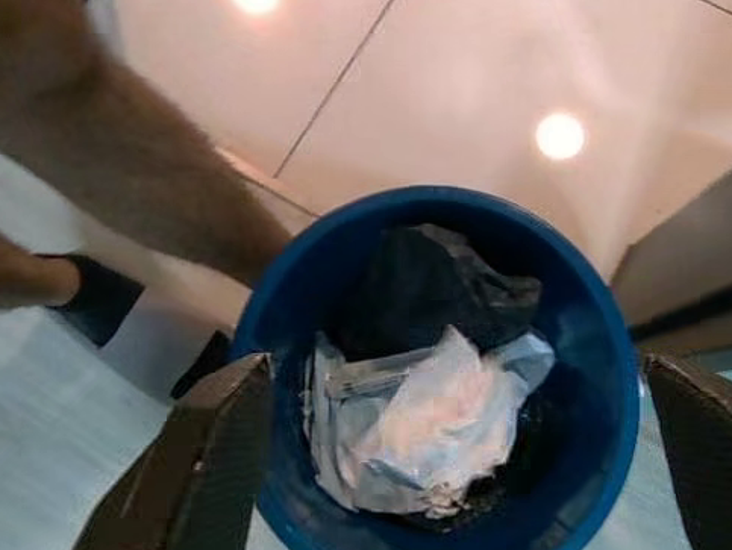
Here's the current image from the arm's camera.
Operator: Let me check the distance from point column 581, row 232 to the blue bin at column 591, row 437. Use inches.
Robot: 12.9 inches
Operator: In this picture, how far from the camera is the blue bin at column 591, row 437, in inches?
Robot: 18.6 inches
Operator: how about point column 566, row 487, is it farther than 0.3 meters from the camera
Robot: Yes
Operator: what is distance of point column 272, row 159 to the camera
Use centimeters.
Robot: 80.6 centimeters
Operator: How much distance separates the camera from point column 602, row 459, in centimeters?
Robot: 44.4 centimeters
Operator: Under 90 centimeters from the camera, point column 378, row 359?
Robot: Yes
